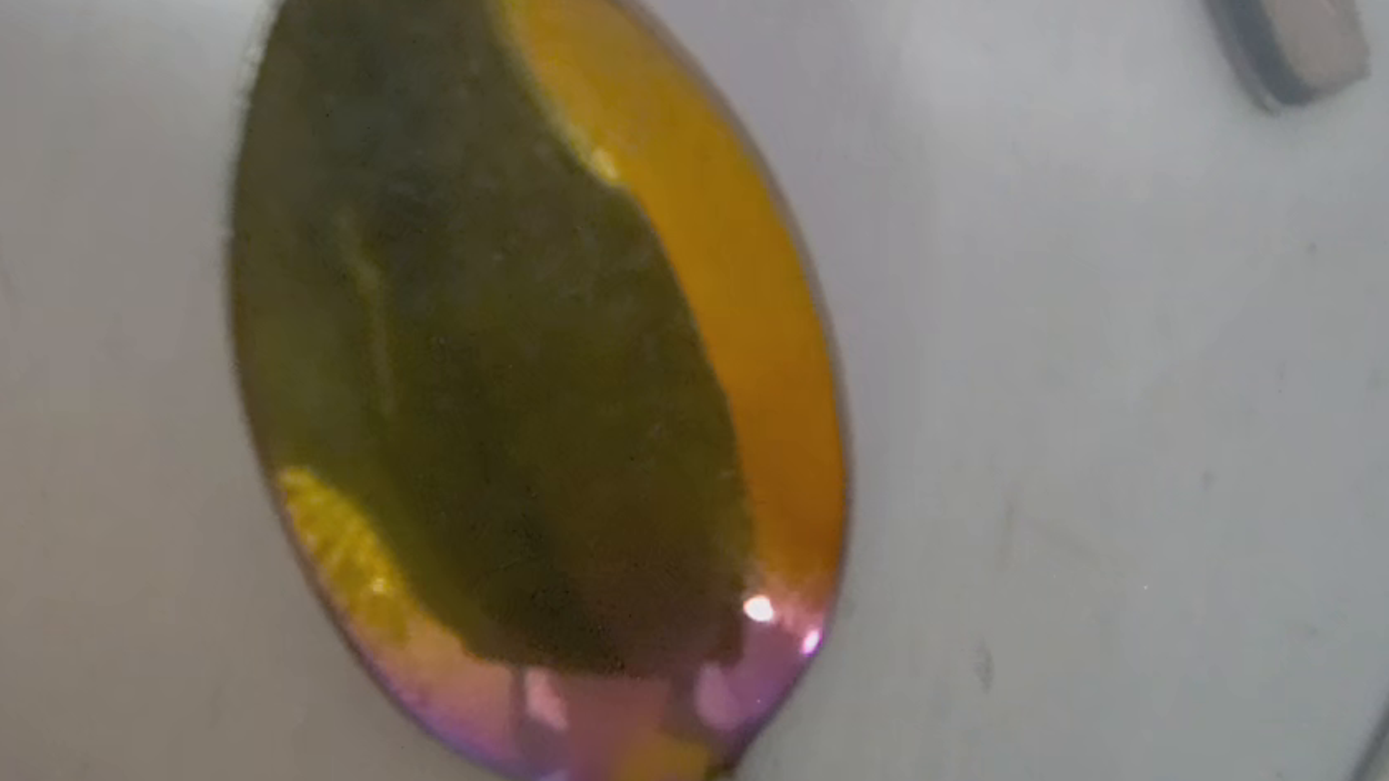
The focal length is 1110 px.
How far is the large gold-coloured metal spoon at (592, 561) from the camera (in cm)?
7.9
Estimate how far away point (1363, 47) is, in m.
0.095
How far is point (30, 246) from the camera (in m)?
0.092
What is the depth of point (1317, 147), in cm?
9.6
